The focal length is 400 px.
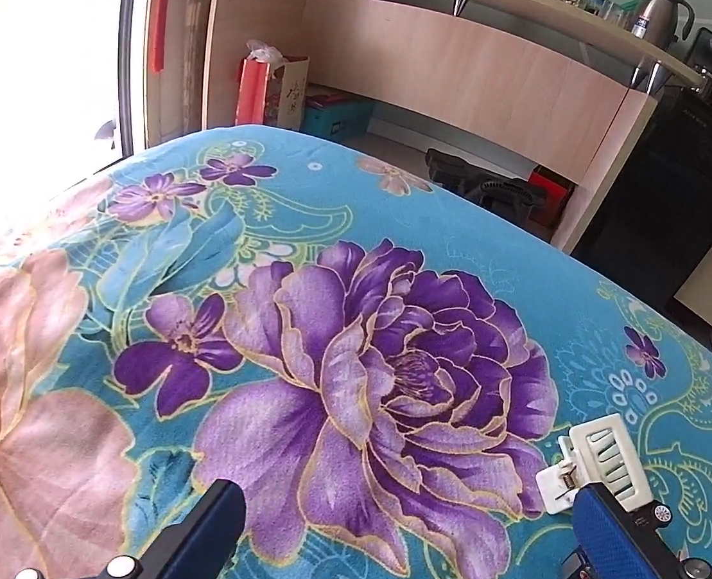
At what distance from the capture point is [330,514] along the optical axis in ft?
0.456

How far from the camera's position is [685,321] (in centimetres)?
107.4

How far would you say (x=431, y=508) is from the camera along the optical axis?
147 millimetres

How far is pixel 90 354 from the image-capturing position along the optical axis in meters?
0.170

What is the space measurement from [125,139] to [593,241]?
5.485ft

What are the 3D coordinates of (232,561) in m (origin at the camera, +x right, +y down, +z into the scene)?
(-0.050, 0.097, 0.116)

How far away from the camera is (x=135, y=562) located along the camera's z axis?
61 mm

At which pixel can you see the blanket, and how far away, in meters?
[78,429], 0.142 meters

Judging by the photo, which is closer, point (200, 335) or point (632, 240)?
point (200, 335)

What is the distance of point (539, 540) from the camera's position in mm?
137

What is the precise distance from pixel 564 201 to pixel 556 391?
4.037 ft

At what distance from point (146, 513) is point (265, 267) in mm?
156

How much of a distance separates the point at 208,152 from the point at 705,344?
1614mm

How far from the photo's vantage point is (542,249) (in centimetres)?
31.7

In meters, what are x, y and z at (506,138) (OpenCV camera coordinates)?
(0.487, -0.538, 1.216)

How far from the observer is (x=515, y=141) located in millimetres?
1203

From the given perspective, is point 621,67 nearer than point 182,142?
No

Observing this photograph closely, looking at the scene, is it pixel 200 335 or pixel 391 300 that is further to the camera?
pixel 391 300
